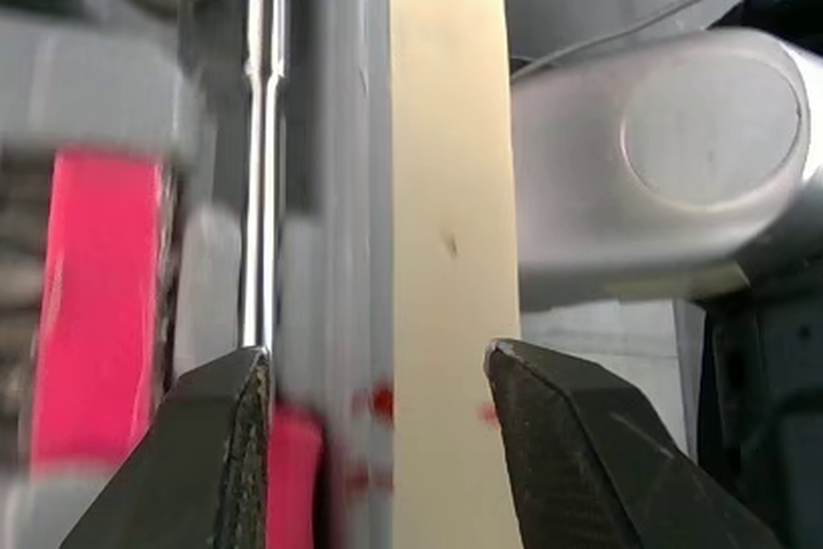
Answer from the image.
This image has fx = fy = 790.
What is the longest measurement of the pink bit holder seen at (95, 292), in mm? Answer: 45
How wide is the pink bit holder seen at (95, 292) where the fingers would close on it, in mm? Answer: 16
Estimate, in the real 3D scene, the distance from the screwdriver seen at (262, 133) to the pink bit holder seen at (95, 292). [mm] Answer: 38
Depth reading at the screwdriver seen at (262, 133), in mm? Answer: 129
